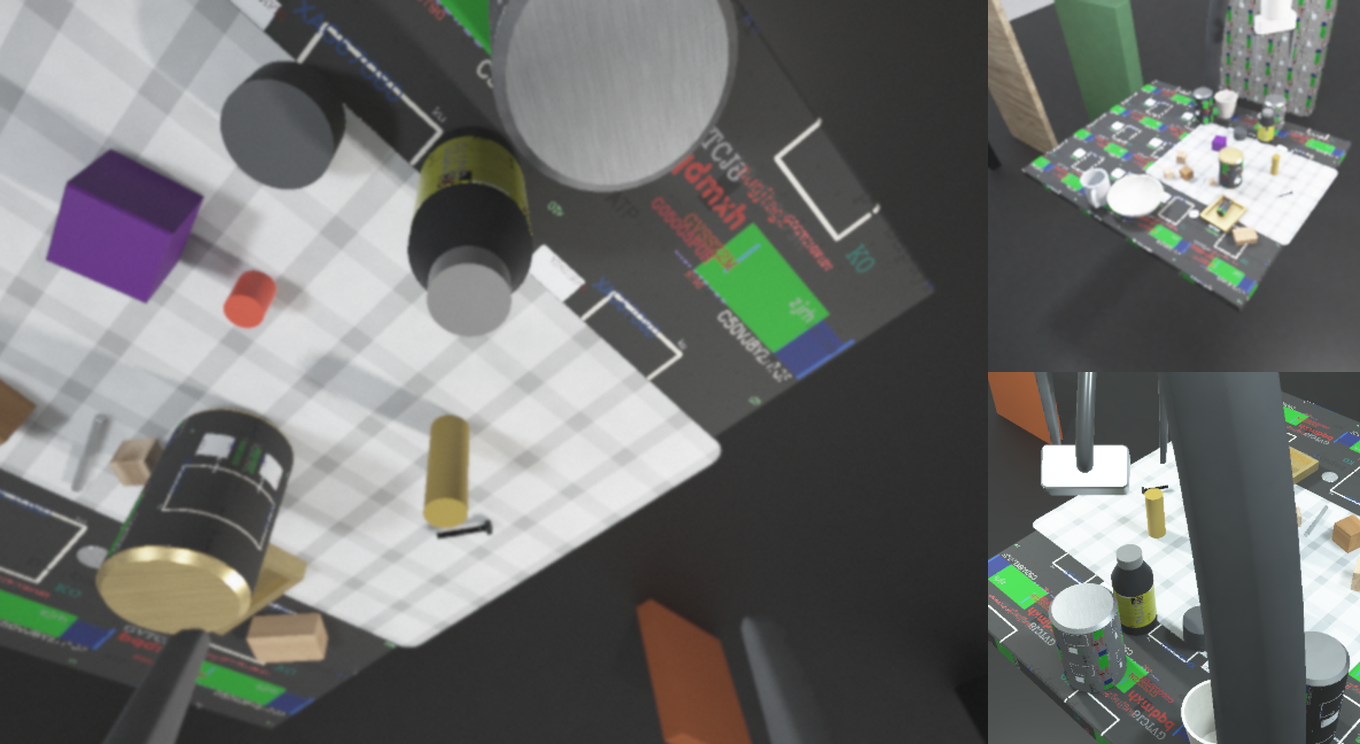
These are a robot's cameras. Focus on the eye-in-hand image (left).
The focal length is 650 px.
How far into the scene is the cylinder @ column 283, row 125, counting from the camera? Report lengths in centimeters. 27.2
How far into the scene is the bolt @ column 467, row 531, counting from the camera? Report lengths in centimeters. 47.4
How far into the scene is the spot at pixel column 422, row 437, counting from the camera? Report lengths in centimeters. 42.6
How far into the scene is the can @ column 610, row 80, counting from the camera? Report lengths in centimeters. 19.0
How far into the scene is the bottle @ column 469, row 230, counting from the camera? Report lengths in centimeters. 23.4
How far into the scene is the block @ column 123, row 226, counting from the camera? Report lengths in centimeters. 28.8
